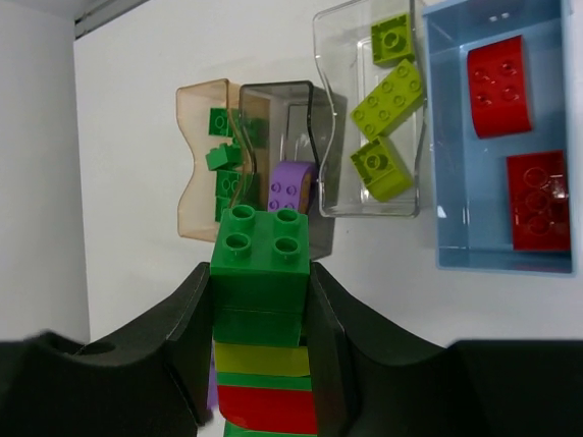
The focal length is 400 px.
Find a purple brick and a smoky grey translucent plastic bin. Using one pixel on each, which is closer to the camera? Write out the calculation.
Purple brick: at (287, 185), depth ~ 35.3 cm
Smoky grey translucent plastic bin: at (280, 129), depth ~ 42.1 cm
Comparison: 35.3 < 42.1
Answer: purple brick
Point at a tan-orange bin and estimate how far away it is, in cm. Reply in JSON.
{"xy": [201, 165], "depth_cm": 45.4}
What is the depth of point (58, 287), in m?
0.789
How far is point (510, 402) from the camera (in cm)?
3.1
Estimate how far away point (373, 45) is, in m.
0.325
